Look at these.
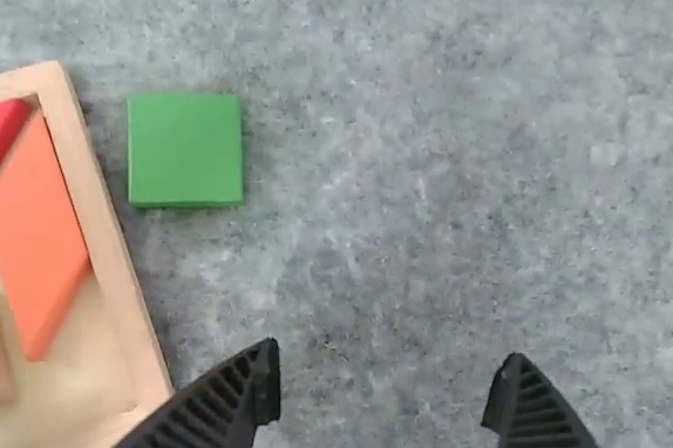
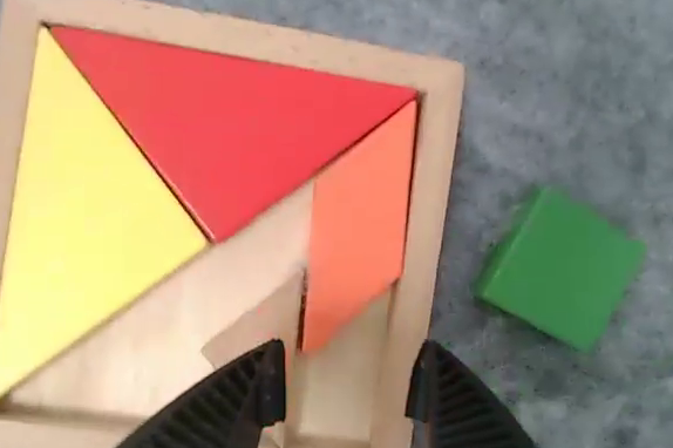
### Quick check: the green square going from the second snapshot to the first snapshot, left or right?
left

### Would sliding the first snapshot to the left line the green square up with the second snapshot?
no

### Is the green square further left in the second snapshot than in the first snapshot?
no

